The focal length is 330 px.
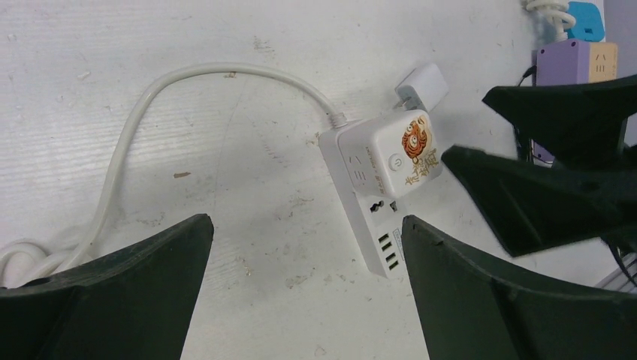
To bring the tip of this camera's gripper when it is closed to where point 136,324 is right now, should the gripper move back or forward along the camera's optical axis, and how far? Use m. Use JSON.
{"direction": "back", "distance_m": 0.061}

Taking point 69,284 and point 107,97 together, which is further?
point 107,97

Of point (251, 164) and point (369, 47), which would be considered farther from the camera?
point (369, 47)

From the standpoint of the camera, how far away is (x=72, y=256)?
0.736ft

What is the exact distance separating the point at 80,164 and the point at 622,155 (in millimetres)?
371

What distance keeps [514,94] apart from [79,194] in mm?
335

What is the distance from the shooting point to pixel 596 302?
44 millimetres

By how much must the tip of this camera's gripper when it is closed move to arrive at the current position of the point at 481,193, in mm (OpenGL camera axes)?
(113, 11, -63)

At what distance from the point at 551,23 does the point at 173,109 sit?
543mm

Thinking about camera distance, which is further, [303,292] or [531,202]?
[303,292]

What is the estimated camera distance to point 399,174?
244 millimetres

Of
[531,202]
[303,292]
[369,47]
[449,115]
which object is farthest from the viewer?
[449,115]

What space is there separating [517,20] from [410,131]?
34.1 centimetres

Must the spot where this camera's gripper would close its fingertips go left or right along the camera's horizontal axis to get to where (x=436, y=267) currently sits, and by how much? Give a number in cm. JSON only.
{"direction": "right", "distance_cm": 4.4}

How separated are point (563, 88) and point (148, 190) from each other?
32.0 centimetres

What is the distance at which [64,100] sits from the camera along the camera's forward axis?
0.725 ft

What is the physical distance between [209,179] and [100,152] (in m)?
0.079

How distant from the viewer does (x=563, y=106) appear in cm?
24.0

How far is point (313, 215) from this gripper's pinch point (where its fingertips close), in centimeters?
16.4

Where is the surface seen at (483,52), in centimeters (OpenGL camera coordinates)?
(21.3, 16.8, -41.2)

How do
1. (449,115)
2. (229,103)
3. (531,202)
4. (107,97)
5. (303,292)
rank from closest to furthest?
1. (531,202)
2. (107,97)
3. (229,103)
4. (303,292)
5. (449,115)

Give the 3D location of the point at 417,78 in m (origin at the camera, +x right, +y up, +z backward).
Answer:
(0.103, 0.109, -0.333)

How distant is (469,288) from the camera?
0.082 meters

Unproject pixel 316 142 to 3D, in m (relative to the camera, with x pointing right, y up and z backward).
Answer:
(0.000, 0.039, -0.311)

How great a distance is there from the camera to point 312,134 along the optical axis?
30.8 centimetres

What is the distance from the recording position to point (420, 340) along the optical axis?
38.3 cm

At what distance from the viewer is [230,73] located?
271 mm
